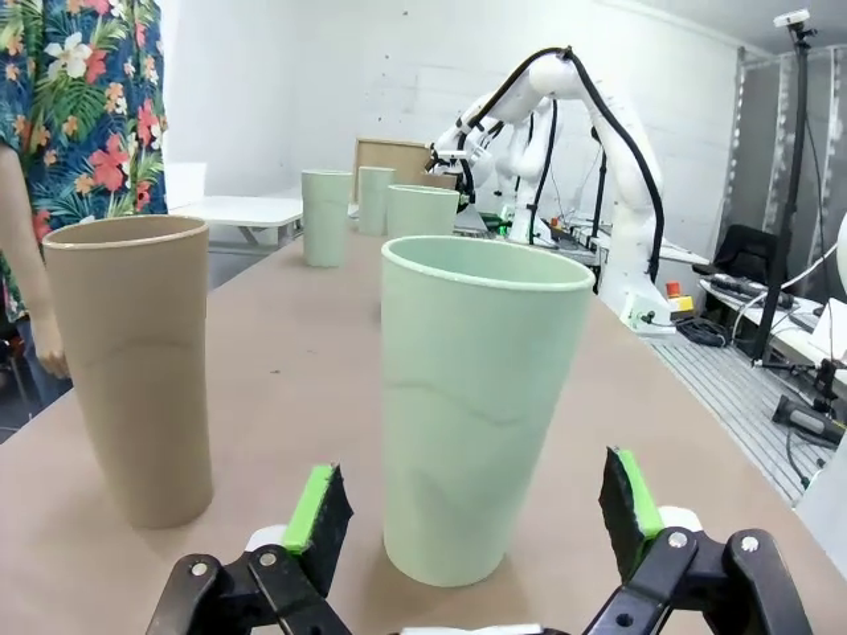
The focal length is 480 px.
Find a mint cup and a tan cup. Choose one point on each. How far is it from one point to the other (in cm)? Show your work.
Mint cup: pixel (483, 404), depth ≈ 17.7 cm
Tan cup: pixel (129, 364), depth ≈ 18.6 cm
Difference in the image plane ≈ 15.5 cm
Depth difference = 18.6 - 17.7 = 0.9 cm
Total distance = sqrt(difference in the image plane^2 + depth difference^2) = sqrt(15.5^2 + 0.9^2) = 15.5 cm
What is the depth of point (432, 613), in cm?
20.6
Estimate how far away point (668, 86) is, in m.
3.210
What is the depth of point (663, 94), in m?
3.240
